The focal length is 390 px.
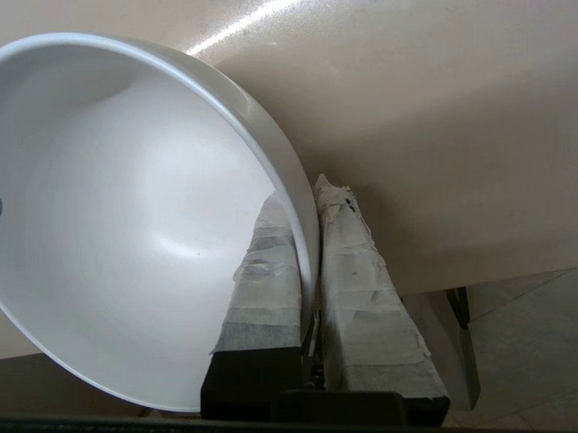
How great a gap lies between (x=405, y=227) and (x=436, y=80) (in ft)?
0.178

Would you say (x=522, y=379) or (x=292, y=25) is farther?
(x=522, y=379)

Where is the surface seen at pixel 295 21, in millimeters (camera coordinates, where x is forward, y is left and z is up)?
(134, -2, 68)

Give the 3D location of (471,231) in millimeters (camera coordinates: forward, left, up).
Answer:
(144, -67, -6)

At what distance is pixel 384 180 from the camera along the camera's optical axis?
0.481 ft

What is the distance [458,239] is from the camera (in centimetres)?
14.7

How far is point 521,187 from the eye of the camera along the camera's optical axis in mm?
134

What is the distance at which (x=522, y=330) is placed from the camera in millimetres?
1101

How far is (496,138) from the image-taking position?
130 mm

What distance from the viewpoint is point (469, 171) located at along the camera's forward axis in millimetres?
136

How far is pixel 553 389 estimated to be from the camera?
1.142 meters

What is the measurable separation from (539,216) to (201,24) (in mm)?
139

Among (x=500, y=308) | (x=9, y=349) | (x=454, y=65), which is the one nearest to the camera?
(x=454, y=65)

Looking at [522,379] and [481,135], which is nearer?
[481,135]

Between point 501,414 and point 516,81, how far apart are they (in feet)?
4.690

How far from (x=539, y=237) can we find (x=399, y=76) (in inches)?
2.94

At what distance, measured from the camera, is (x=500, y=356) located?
1.154m

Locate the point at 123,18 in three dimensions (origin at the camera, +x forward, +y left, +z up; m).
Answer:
(0.151, 0.066, 0.079)

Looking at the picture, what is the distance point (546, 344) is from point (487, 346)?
0.481 feet

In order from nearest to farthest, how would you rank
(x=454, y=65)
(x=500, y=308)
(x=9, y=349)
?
(x=454, y=65)
(x=9, y=349)
(x=500, y=308)

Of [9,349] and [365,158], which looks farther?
[9,349]

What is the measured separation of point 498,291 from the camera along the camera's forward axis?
3.532 ft
